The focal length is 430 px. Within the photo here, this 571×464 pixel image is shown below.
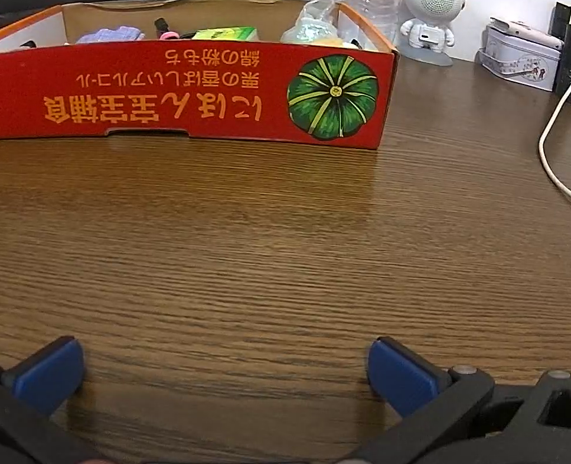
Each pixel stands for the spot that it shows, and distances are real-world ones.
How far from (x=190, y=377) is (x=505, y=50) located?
0.58 m

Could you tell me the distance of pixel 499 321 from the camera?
18.0 centimetres

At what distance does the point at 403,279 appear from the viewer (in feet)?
0.65

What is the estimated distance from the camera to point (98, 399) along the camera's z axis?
13.4 cm

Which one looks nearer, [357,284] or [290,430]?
[290,430]

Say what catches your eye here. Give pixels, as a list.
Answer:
- purple cloth (109,35)
- clear bag (312,26)
- green packet (226,33)

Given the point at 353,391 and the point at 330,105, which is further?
the point at 330,105

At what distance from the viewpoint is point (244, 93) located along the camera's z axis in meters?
0.27

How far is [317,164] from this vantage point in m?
0.27

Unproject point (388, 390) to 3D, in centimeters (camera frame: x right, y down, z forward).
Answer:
(3.1, 4.5, 11.9)

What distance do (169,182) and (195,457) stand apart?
0.16 metres

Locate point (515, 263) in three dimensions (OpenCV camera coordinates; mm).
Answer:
(125, 16, 214)

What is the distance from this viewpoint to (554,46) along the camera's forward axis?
0.50 m

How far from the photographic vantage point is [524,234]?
0.774 ft

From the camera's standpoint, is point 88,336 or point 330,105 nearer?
point 88,336

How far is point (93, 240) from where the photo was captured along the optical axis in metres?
0.20

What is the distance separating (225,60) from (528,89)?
465mm

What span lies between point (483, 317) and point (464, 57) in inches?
21.50
